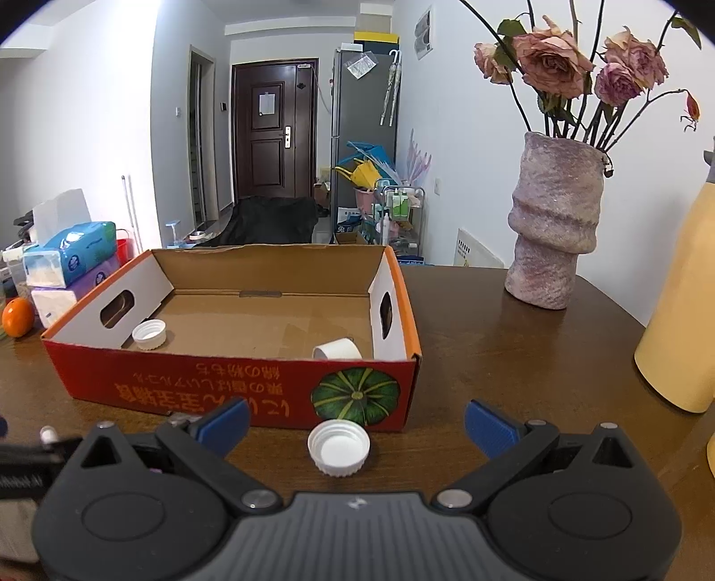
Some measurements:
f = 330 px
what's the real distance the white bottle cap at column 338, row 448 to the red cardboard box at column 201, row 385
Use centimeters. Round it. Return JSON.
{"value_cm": 10}
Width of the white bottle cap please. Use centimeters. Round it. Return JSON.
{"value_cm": 4}
